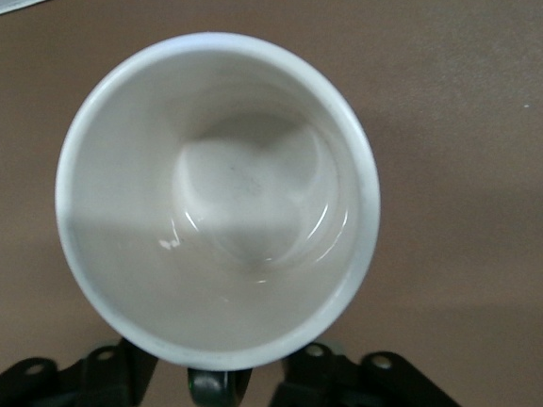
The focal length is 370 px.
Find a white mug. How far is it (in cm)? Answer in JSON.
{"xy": [217, 191], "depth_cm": 18.1}
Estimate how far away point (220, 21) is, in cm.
18.5
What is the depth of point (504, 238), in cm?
16.4
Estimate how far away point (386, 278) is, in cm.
17.4
